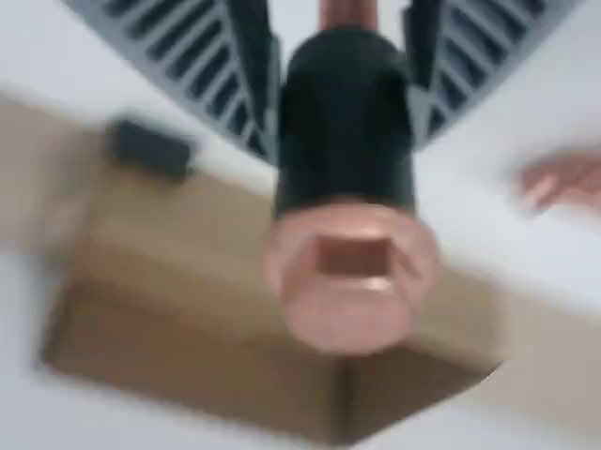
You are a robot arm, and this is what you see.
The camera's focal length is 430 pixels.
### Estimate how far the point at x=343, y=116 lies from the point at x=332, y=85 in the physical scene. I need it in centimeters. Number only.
1.1

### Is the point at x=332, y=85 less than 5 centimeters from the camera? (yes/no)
no

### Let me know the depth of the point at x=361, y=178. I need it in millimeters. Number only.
96

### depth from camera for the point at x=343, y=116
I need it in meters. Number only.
0.105

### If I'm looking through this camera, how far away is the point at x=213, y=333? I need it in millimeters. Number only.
324

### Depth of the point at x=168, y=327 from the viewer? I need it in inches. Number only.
13.0

